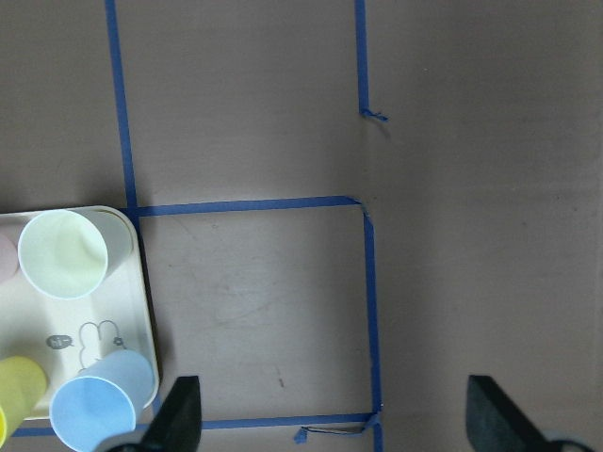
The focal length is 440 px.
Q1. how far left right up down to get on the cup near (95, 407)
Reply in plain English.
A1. Slide 22.4 cm left and 15.5 cm down.

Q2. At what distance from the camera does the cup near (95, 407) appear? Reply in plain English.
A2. Close to 44.0 cm.

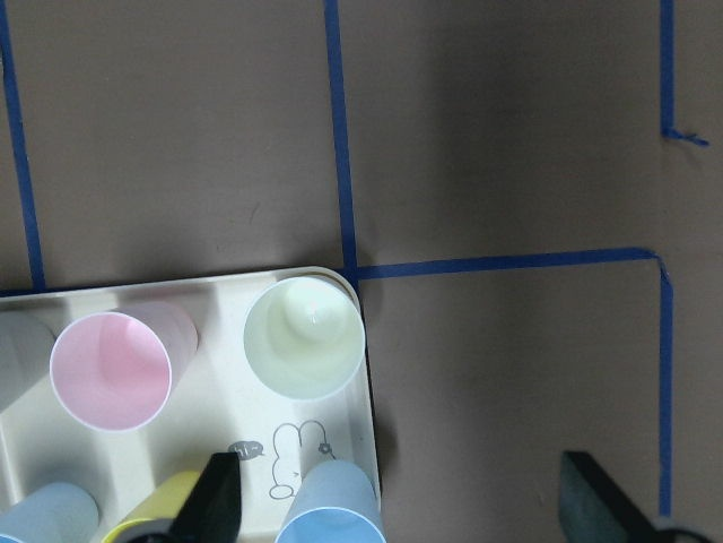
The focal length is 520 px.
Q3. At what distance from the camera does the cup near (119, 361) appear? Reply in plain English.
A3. Close to 37.6 cm.

